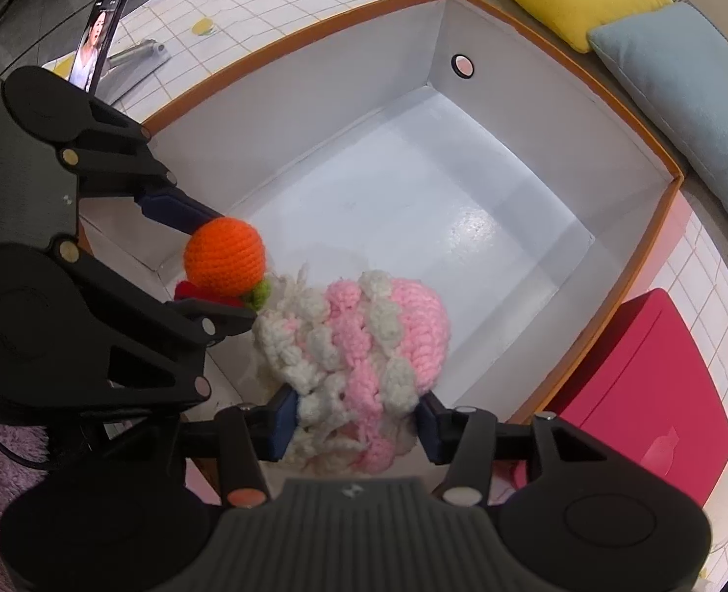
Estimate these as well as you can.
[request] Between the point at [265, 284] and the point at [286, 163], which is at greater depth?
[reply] point at [286, 163]
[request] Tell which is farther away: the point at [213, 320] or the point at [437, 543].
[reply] point at [213, 320]
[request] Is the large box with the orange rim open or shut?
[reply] The box is open at the top.
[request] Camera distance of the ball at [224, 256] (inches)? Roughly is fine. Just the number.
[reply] 6
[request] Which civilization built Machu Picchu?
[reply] The Inca
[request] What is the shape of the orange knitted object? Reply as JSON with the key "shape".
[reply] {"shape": "round"}
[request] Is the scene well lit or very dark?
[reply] Well lit
